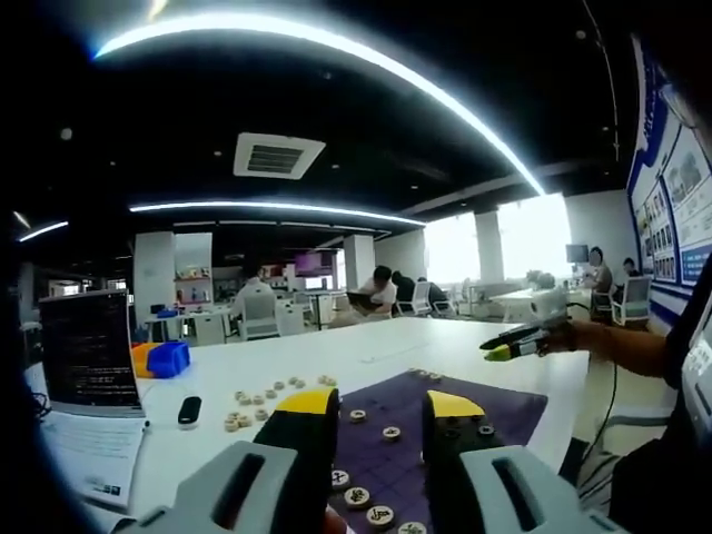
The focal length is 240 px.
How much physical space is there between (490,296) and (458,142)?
3.347 meters

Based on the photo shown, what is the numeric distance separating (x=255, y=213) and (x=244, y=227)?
752 mm

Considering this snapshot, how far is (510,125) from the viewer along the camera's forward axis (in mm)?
2010

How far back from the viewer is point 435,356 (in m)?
0.692

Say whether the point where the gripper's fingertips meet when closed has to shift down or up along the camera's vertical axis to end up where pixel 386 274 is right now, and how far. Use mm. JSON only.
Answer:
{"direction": "up", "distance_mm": 196}

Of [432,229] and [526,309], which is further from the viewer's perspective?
[432,229]

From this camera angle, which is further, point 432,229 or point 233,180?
point 432,229

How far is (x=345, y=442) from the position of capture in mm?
300

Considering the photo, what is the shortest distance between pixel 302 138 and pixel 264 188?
1672 mm

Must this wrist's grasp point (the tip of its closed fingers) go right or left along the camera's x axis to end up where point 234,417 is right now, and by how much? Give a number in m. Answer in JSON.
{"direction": "left", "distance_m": 0.252}

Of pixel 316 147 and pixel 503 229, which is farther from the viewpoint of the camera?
pixel 503 229

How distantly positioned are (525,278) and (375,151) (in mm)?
3774

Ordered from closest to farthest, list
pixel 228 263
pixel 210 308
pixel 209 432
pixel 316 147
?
1. pixel 209 432
2. pixel 316 147
3. pixel 210 308
4. pixel 228 263

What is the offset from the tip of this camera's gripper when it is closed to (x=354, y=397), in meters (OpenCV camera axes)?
(-0.037, 0.183, 0.332)

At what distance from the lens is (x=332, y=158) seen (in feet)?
9.232

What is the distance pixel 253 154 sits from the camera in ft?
6.532

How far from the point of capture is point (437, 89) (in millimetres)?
1364

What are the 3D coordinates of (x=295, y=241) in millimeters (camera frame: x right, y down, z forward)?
(-2065, -1194, 5940)

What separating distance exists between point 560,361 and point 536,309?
27.1 centimetres

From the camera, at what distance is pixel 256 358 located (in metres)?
0.738

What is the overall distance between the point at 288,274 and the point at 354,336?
4.737 m

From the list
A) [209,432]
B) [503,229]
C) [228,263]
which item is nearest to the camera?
[209,432]

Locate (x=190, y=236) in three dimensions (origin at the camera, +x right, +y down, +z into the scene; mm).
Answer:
(-3164, -877, 3107)

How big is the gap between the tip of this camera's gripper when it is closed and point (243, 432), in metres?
0.344

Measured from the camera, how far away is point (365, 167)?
3.192m

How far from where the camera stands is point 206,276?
3.169 metres

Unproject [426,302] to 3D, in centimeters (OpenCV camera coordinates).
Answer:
(94.9, 26.9, 409.3)
